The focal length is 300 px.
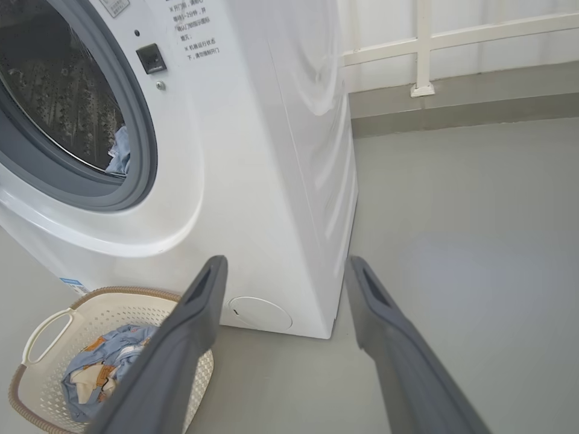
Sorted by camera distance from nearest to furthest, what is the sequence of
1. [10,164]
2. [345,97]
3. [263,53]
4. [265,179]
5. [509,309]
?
[263,53] < [265,179] < [10,164] < [509,309] < [345,97]

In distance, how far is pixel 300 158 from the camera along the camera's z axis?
315mm

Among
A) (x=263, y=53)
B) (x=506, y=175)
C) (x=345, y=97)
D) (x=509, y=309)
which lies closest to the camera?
(x=263, y=53)

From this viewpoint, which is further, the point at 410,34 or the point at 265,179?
the point at 410,34

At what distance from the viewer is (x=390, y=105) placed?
930 millimetres

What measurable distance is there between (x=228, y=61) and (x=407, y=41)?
83.8 centimetres

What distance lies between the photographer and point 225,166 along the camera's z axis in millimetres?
283

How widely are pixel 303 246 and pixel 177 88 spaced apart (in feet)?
0.67

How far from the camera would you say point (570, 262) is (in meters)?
0.48

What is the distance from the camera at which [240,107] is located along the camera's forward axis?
0.780ft

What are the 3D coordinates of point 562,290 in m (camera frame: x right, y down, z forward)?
(0.414, 0.111, 0.454)

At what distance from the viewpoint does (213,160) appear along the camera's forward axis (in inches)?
11.07

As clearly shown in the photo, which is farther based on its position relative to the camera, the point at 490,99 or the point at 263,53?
the point at 490,99

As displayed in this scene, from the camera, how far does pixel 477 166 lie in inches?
28.59

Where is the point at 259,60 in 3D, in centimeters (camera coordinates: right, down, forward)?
(-2.4, -12.4, 23.3)

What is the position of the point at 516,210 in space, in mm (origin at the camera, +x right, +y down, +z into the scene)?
(449, -14, 596)

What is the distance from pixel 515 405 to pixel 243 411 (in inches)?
13.97

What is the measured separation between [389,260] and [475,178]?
314mm

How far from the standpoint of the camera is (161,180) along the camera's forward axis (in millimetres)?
345

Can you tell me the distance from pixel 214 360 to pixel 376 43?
3.144 feet

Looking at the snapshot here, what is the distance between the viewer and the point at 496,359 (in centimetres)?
40.6

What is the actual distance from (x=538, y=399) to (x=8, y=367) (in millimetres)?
956

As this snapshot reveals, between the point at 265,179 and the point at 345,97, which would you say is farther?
the point at 345,97
